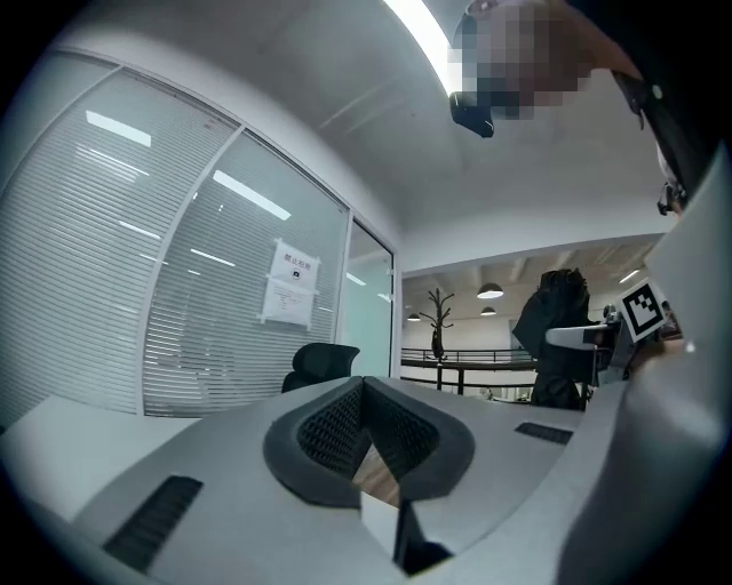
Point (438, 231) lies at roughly 2.02 meters from the camera.
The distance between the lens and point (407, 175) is 2.07 meters.
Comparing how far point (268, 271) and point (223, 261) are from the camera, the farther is point (268, 271).
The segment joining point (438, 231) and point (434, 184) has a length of 0.82 meters.
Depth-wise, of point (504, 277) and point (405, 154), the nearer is point (405, 154).
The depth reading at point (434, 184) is 2.17 meters.
